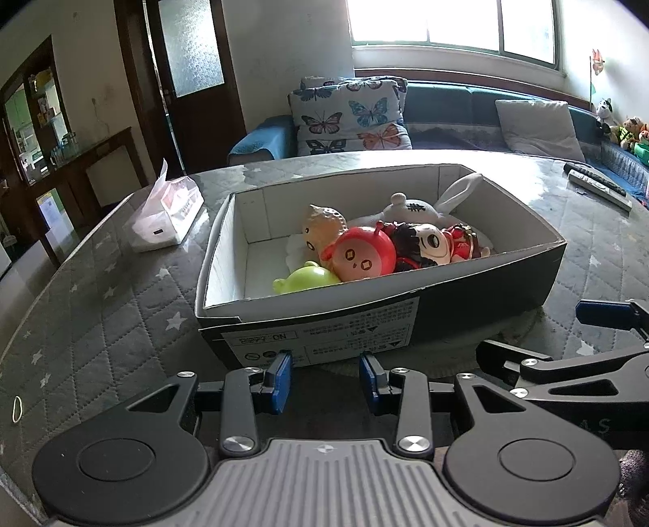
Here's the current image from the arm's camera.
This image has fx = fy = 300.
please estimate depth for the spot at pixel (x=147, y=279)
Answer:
33.0 cm.
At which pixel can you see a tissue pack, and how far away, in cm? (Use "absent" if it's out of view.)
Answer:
(x=166, y=215), 34.7 cm
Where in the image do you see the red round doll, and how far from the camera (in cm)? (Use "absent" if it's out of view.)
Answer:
(x=363, y=253), 20.6 cm
